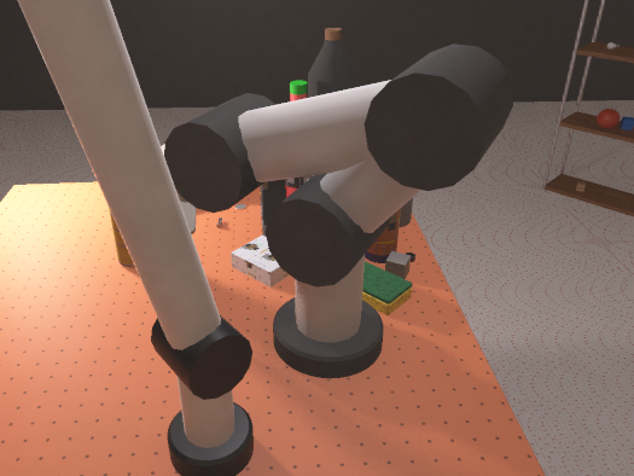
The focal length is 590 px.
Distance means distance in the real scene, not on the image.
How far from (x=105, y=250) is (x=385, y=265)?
1.539 feet

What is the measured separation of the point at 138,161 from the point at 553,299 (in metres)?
1.86

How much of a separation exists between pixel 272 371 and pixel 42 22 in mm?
513

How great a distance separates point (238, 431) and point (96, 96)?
1.274ft

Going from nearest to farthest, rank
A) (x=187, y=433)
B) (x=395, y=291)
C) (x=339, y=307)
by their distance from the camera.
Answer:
(x=187, y=433) → (x=339, y=307) → (x=395, y=291)

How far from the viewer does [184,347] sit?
0.52 metres

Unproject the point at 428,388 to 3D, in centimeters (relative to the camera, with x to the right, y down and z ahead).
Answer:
(13.3, 18.1, 72.7)

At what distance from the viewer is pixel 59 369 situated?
735 mm

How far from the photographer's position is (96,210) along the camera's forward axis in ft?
3.61

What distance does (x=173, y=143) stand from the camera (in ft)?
2.17

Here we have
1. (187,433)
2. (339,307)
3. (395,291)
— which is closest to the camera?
(187,433)

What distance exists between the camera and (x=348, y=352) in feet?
2.38

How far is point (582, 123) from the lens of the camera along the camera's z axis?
99.92 inches

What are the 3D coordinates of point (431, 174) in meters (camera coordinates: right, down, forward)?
(0.104, -0.058, 0.548)

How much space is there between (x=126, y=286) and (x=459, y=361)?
1.629ft

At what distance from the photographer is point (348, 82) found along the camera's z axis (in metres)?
1.05

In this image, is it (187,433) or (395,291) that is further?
(395,291)

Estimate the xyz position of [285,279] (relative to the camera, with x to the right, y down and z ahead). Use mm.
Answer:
(-49, 65, 916)

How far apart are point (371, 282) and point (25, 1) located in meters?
0.62

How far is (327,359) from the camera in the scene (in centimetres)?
71.8

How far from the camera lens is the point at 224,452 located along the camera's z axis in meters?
0.59
